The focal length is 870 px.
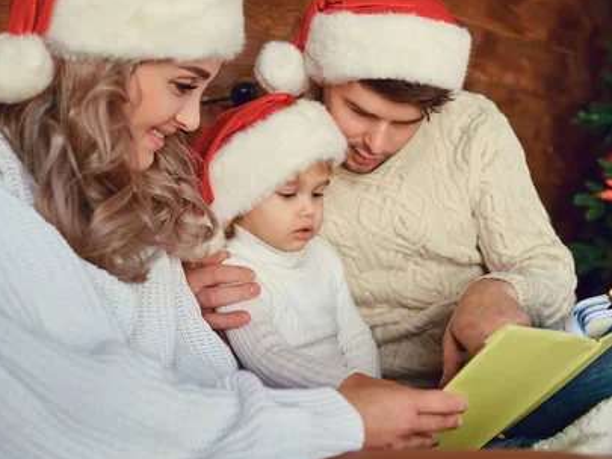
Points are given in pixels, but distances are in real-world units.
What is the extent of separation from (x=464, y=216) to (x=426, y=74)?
358 mm

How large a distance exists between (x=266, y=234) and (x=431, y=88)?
443mm

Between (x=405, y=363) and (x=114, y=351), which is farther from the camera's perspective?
(x=405, y=363)

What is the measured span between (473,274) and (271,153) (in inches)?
23.3

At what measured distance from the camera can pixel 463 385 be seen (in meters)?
1.24

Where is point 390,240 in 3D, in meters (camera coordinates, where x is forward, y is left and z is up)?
(1.89, -0.18, -0.02)

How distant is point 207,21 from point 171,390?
536 millimetres

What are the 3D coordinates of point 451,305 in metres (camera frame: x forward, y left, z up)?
(1.90, -0.32, -0.17)

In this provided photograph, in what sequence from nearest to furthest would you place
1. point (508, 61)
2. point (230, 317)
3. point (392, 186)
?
point (230, 317) → point (392, 186) → point (508, 61)

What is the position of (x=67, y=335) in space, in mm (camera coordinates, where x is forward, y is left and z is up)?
(1104, 299, -133)

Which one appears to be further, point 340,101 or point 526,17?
point 526,17

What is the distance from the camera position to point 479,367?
121 centimetres

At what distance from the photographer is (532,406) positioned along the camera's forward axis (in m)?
1.45

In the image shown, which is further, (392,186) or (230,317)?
(392,186)

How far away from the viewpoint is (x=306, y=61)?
5.90 feet

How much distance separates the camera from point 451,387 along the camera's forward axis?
1.23 meters

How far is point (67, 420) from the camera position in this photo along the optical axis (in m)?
1.04

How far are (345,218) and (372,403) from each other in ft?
2.47

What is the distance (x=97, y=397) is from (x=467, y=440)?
61 cm

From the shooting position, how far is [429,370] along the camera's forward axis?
74.2 inches

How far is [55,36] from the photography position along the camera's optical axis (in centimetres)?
120

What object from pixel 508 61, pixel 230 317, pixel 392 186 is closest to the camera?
pixel 230 317

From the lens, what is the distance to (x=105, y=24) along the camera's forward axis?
3.92ft
